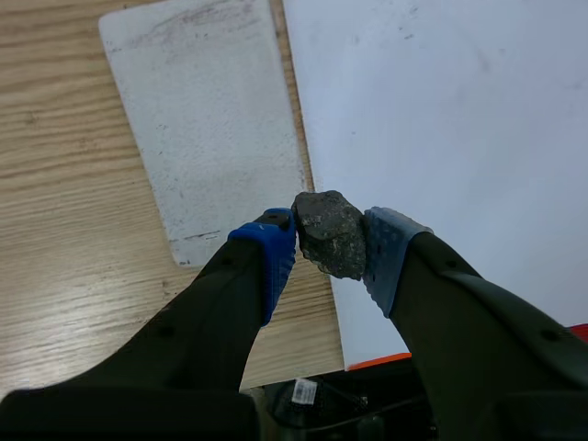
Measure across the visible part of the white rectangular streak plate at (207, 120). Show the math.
Actual size: about 5.9 cm
Opposite edges: (137, 145), (288, 99)
Apparent size = sqrt((288 - 137)^2 + (145 - 99)^2) = 158 px
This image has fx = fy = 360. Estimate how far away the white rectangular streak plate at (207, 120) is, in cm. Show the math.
Distance = focal length * actual size / apparent size = 360 * 5.9 / 158 = 13.4 cm
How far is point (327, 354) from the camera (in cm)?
18.2
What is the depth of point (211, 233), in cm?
14.7
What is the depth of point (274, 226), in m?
0.114
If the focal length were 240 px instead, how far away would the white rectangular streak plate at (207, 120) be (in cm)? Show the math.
Distance = focal length * actual size / apparent size = 240 * 5.9 / 158 = 9.0 cm
